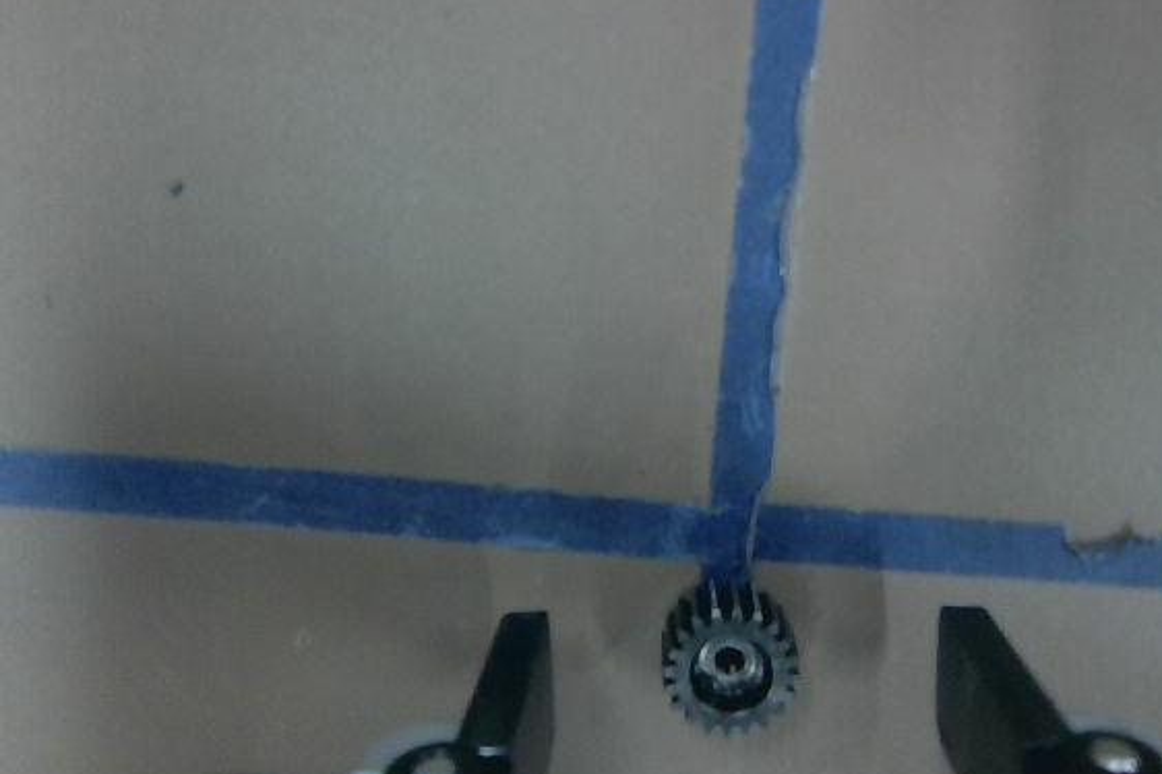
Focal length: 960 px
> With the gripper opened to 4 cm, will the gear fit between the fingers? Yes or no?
Yes.
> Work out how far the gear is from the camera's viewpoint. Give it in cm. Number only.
15.2
